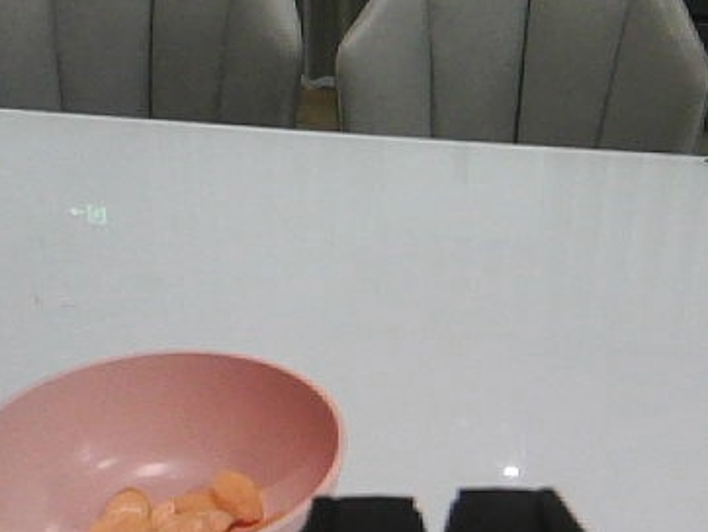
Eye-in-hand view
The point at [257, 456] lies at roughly 40.0 centimeters from the camera.
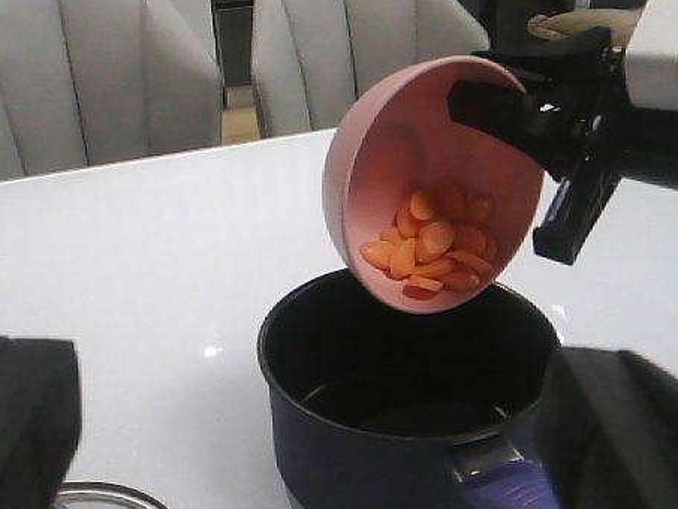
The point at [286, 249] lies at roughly 70.4 centimeters from the camera.
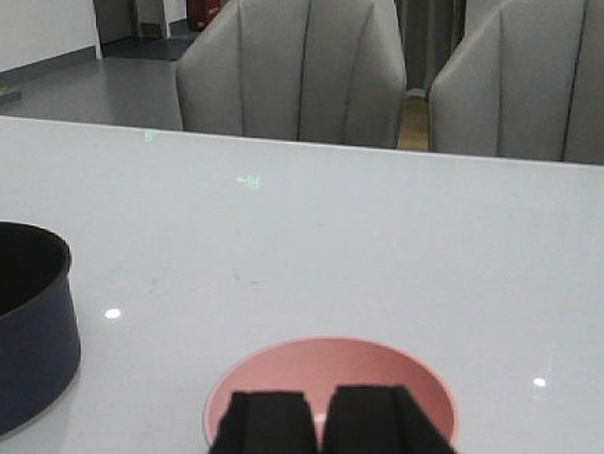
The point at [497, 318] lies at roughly 54.8 centimeters from the camera.
